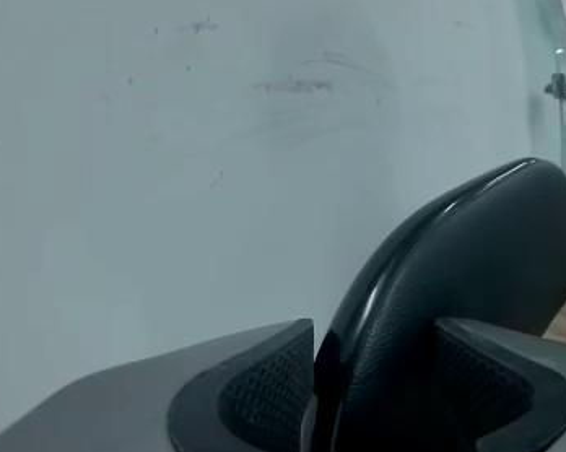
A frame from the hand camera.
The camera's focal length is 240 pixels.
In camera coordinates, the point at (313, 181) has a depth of 31.5 cm.
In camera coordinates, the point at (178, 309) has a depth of 30.1 cm.
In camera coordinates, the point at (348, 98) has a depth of 30.2 cm.
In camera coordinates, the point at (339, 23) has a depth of 27.1 cm.
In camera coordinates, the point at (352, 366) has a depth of 8.1 cm.
